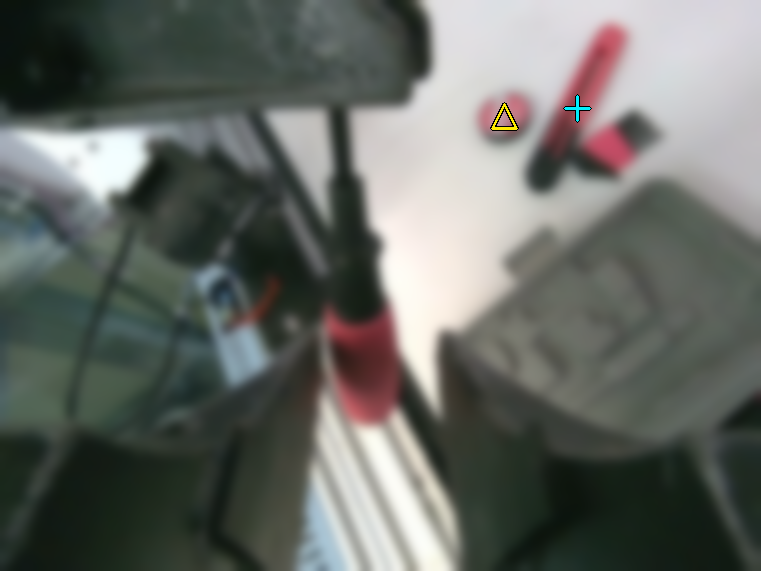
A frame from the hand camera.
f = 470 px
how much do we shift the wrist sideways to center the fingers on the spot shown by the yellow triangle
Maybe 10.5 centimeters right.
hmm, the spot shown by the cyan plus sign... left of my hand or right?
Right, no doubt.
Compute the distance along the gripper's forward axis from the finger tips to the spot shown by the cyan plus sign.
26.2 centimeters ahead.
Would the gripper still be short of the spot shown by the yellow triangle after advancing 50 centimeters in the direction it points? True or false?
false
